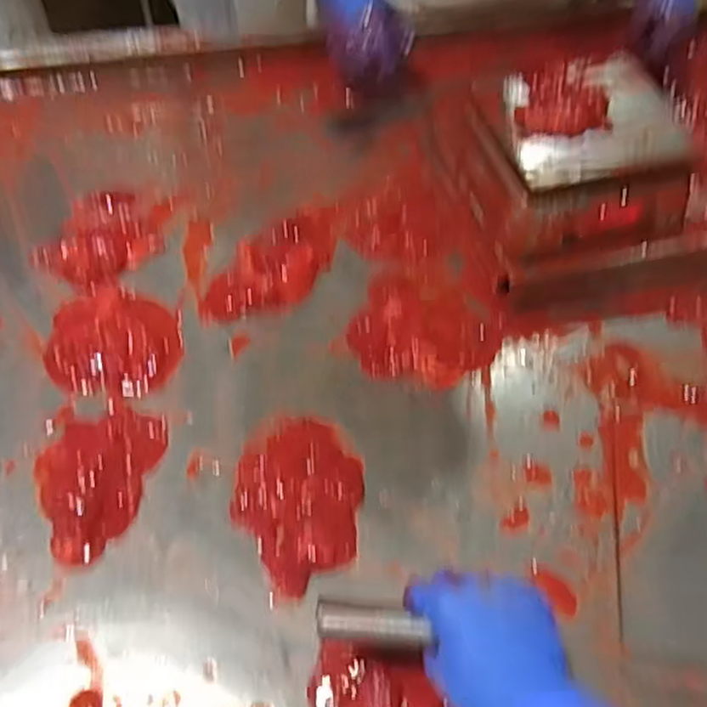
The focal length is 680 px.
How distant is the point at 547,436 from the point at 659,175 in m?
0.334

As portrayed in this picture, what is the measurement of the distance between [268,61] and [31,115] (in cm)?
33.5

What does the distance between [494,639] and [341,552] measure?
0.223m

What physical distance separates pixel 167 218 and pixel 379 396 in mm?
352

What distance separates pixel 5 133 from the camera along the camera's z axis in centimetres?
88.3

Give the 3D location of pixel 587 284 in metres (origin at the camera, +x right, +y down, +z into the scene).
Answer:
(0.276, -0.082, 0.800)

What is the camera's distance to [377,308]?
0.777 m

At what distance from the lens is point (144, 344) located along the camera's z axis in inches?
28.92

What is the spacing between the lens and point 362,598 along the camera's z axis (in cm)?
59.0

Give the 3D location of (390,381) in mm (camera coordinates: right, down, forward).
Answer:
(39, 30, 724)

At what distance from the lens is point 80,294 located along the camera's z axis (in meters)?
0.774

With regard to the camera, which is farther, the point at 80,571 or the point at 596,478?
the point at 596,478

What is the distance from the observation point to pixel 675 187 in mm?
797

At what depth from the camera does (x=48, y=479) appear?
648mm

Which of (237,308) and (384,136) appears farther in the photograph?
(384,136)

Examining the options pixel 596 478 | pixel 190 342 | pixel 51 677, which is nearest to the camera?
pixel 51 677

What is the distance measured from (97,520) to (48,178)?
1.563ft

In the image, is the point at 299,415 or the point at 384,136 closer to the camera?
the point at 299,415

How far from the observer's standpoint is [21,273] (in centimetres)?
80.4

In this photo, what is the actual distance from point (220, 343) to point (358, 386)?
0.159 meters

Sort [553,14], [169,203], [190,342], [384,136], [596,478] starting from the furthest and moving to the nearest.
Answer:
[553,14]
[384,136]
[169,203]
[190,342]
[596,478]

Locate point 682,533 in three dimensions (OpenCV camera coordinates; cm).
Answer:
(31.4, 17.2, 64.8)

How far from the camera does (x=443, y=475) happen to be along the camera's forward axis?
0.668 metres
